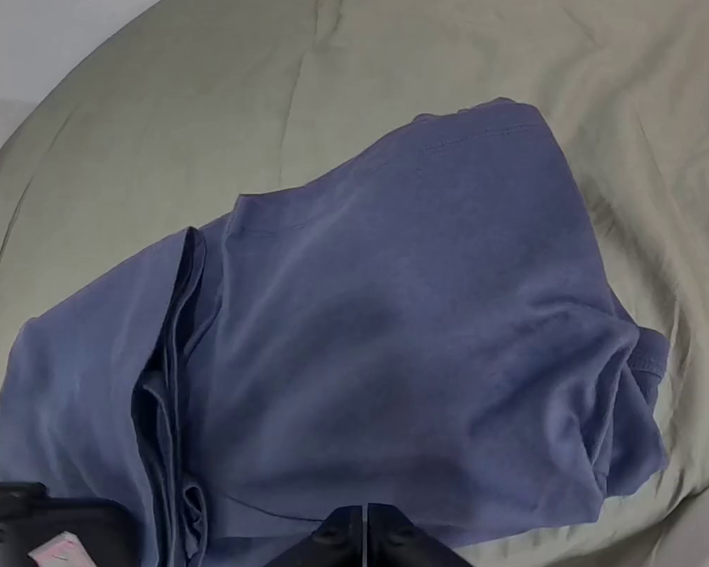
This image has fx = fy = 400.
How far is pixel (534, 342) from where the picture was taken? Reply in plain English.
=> The z-distance from the camera to pixel (534, 342) is 122 mm.
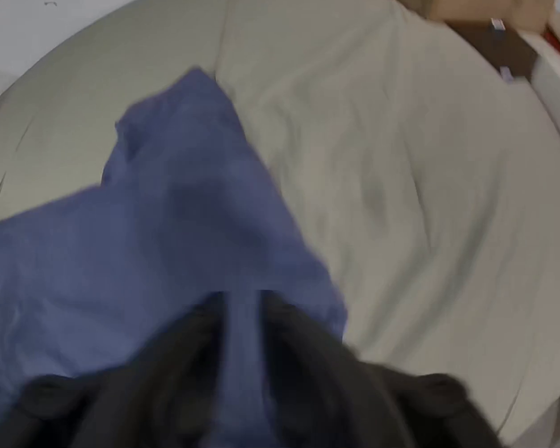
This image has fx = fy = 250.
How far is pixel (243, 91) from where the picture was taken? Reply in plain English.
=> The z-distance from the camera to pixel (243, 91) is 286 mm.
